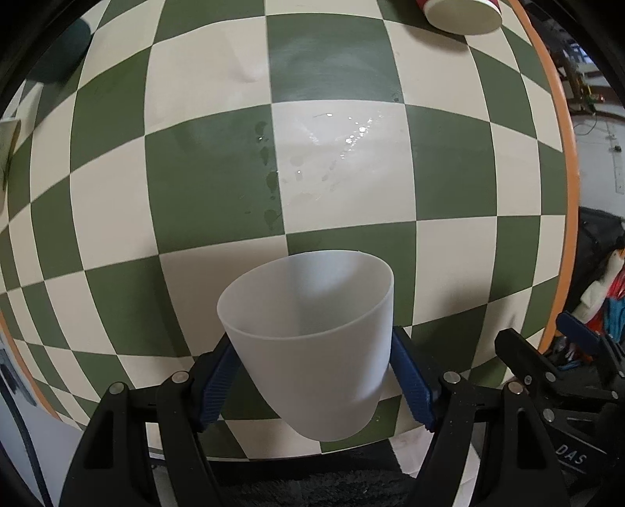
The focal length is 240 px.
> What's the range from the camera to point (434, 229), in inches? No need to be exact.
~6 inches
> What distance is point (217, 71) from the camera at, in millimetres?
~98 millimetres
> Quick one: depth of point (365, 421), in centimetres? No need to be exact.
~10 centimetres
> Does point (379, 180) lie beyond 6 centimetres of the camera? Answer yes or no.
yes
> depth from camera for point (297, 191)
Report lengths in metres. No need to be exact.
~0.13 metres
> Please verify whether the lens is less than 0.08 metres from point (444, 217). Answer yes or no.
no
